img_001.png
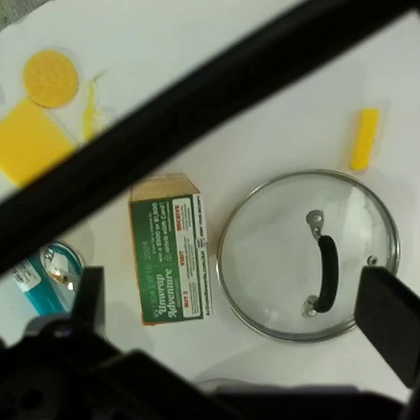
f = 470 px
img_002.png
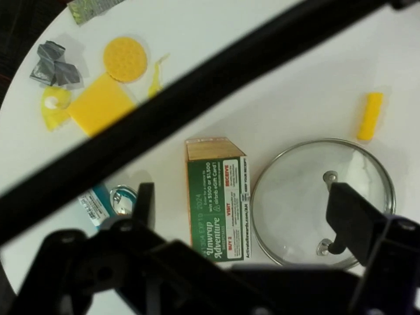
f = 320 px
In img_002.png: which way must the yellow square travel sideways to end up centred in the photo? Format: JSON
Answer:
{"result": "right"}
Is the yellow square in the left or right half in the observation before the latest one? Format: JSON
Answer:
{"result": "left"}
